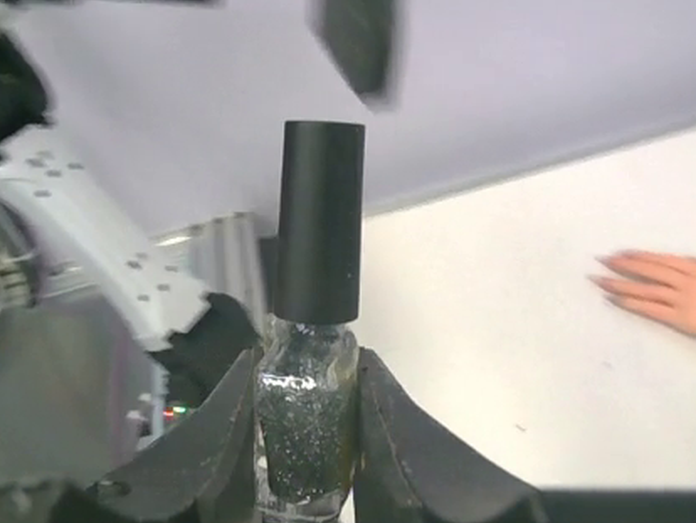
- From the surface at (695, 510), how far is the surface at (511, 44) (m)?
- Looks like 0.819 meters.
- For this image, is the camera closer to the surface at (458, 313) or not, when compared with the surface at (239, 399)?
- No
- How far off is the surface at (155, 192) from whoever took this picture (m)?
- Around 0.828 meters.
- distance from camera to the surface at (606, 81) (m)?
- Close to 0.848 meters.
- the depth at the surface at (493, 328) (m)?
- It's 0.664 meters away.
